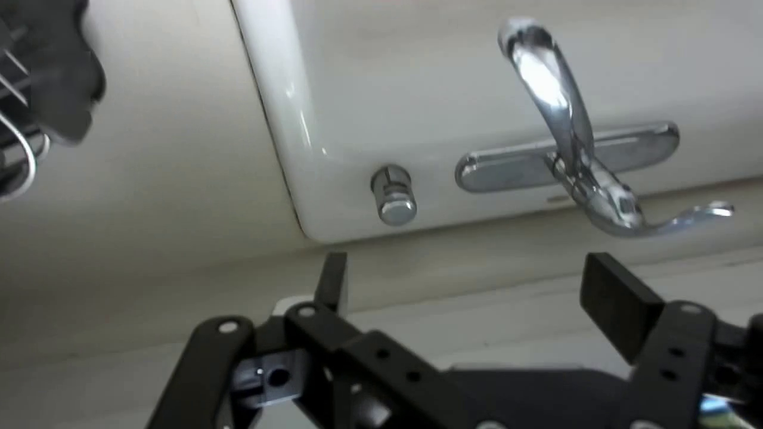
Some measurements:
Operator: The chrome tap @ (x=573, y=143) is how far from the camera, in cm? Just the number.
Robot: 35.0
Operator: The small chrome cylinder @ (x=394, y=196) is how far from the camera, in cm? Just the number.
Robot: 44.3
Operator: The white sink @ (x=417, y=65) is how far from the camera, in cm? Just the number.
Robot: 40.9
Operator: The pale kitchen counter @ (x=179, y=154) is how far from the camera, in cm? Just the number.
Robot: 43.6
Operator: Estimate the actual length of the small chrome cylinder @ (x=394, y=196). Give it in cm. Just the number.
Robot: 6.9
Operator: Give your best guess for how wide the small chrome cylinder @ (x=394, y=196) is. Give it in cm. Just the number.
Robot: 3.9
